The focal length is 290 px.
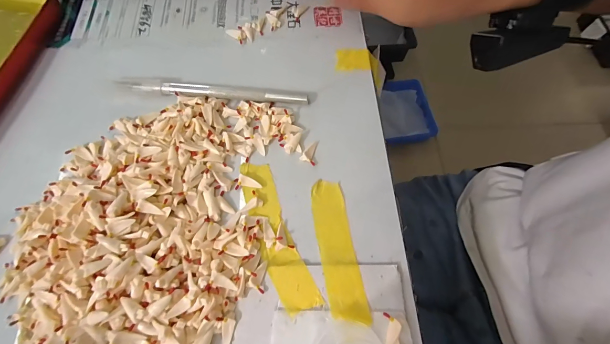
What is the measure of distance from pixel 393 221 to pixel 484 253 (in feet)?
0.54

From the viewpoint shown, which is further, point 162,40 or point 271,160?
point 162,40

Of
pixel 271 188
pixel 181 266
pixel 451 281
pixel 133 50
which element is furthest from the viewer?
pixel 451 281

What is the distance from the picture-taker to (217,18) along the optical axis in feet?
0.79

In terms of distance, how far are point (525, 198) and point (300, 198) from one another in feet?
0.73

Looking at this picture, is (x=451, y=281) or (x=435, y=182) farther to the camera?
(x=435, y=182)

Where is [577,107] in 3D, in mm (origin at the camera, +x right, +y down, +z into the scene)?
(1021, -243, 1098)

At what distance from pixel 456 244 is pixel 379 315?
0.19 metres

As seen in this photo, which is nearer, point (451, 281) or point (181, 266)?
point (181, 266)

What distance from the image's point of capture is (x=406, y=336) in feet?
0.48

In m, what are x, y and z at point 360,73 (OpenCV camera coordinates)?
(0.041, -0.073, 0.218)

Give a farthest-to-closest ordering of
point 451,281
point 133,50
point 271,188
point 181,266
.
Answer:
point 451,281, point 133,50, point 271,188, point 181,266

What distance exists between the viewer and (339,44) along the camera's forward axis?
228mm

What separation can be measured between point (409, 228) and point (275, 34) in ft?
0.76

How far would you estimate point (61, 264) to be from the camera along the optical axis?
0.15 m

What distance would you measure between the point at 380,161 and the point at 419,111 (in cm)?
94.1

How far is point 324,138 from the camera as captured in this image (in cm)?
19.8

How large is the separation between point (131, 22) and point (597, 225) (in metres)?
0.36

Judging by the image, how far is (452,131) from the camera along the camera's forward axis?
3.998 ft

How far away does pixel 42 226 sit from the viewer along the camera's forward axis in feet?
0.54

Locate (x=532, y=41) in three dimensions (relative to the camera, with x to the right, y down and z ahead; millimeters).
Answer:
(186, -107, 240)

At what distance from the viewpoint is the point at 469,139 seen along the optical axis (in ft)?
3.97

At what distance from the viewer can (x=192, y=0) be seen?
9.56 inches
